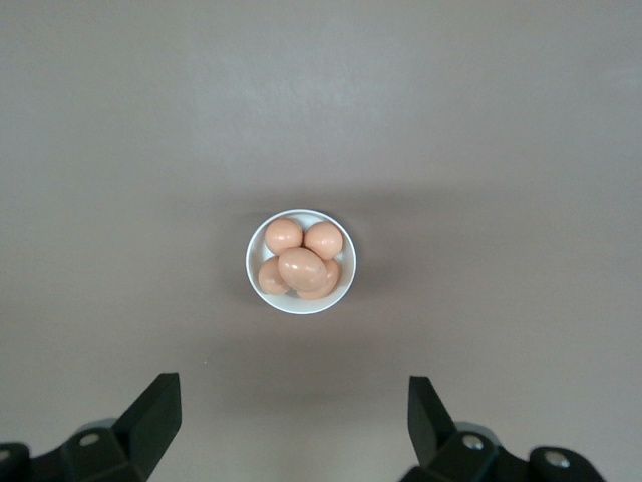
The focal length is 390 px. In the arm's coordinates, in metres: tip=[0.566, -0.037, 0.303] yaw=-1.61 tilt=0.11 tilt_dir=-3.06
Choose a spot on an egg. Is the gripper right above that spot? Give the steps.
Egg: pixel (302, 268)
Going straight down, the gripper lands at: (307, 244)
Error right in the image ≈ -0.005 m
Error up in the image ≈ -0.019 m
Image right, in the arm's axes = (cos(yaw), sin(yaw)) = (cos(-1.61), sin(-1.61)) = (-0.039, -0.999)
Image up, in the arm's axes = (-sin(yaw), cos(yaw)) = (0.999, -0.039)
Move = error right × image right + error up × image up = -0.005 × (-0.039, -0.999) + (-0.019) × (0.999, -0.039) = (-0.019, 0.006) m
New position = tip + move = (0.566, -0.037) + (-0.019, 0.006) = (0.547, -0.031) m
Distance to move = √((-0.019)² + 0.006²) = 0.01992 m
Lined up (within 0.02 m)? 0.01992 < 0.02, so yes
